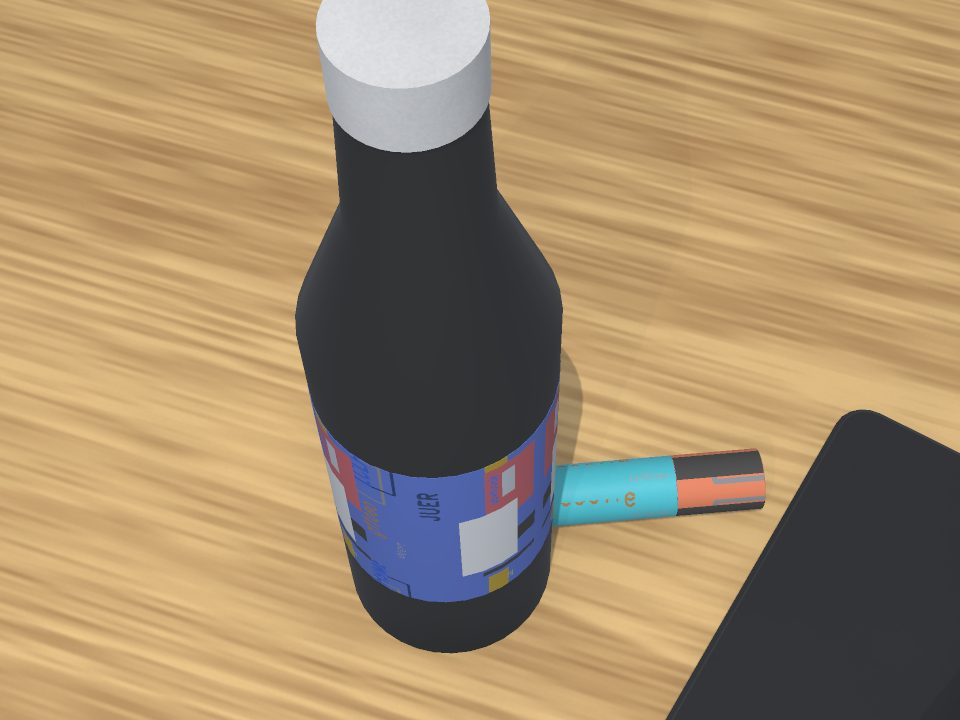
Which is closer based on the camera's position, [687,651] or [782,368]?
[687,651]

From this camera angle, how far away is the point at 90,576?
46.2 cm

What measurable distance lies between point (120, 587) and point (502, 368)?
0.617ft

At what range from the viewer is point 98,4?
0.581m

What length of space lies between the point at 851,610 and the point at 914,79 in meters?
0.212

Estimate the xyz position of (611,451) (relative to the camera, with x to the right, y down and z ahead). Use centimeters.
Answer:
(4.1, 2.9, 48.0)

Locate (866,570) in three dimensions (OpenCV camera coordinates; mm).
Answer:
(113, 62, 449)

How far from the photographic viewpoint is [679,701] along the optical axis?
1.415 ft

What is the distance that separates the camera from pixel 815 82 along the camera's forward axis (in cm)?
55.4

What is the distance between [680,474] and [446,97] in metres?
0.219

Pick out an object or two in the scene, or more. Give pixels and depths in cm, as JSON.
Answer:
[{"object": "battery", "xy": [658, 487], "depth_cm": 45.4}]

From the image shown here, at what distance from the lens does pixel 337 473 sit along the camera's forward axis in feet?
1.226

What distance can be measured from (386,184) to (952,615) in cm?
24.6

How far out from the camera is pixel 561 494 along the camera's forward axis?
1.488 feet

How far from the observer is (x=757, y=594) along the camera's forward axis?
446mm

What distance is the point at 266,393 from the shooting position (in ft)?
1.618

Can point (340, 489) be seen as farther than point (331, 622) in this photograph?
No

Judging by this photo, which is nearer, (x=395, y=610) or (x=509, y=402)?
(x=509, y=402)
